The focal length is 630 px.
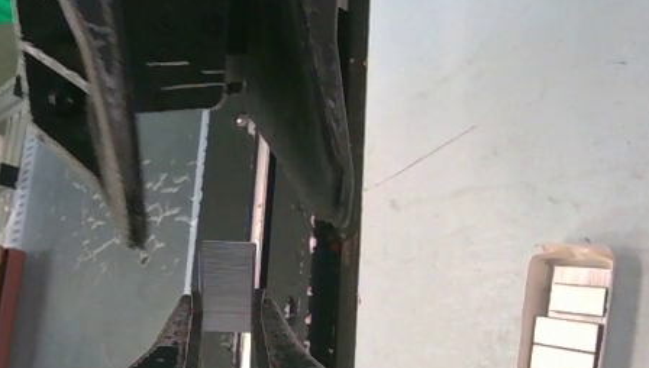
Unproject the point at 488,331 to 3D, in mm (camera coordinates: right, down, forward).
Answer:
(79, 72, 313)

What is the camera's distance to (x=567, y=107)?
0.32 meters

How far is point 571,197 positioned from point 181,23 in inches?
8.06

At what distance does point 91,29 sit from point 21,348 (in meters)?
0.61

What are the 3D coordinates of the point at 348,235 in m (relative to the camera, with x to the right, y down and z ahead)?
(0.014, 0.033, 0.394)

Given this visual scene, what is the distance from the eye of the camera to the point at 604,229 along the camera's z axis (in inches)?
11.56

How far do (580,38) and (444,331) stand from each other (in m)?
0.16

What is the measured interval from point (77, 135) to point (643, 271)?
235mm

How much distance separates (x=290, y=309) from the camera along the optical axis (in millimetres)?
399

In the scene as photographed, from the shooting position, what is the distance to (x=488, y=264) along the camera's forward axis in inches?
12.73

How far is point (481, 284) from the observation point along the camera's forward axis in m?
0.32

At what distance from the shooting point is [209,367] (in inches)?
16.64

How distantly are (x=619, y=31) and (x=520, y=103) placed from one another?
0.05 metres

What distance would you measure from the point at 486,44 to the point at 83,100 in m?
0.25

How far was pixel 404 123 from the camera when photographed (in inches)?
15.11

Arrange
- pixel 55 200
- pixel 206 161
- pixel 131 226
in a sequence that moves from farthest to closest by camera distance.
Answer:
pixel 55 200, pixel 206 161, pixel 131 226

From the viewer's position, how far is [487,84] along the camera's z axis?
0.35m

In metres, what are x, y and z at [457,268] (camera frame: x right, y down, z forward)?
(0.067, 0.044, 0.333)

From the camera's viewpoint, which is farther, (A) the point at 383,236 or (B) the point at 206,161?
(B) the point at 206,161

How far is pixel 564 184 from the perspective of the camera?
311mm

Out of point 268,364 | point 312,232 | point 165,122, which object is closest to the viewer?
point 268,364

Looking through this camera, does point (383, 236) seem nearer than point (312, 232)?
Yes

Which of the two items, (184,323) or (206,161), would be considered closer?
(184,323)
